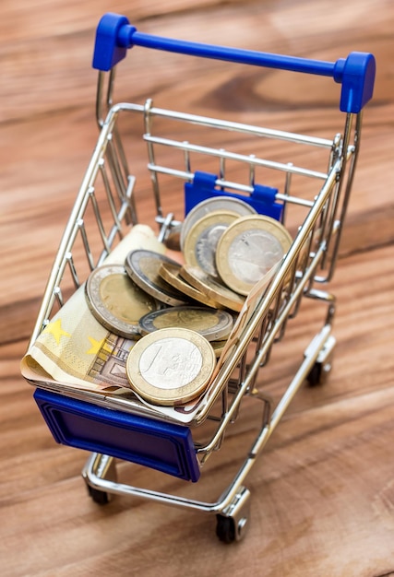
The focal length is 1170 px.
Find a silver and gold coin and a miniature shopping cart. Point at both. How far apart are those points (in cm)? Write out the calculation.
Silver and gold coin: pixel (190, 321), depth ≈ 32.9 cm
Miniature shopping cart: pixel (186, 183), depth ≈ 37.0 cm
Offset across the image ≈ 4.2 cm
Depth offset = 37.0 - 32.9 = 4.1 cm
Total distance = √(offset across the image² + depth offset²) = √(4.2² + 4.1²) = 5.9 cm
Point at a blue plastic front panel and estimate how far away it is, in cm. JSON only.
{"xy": [119, 435], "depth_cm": 31.7}
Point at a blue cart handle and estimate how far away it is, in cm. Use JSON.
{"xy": [340, 70], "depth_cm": 32.8}
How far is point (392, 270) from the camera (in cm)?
43.3
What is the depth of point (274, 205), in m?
0.358
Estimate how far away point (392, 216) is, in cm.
45.4
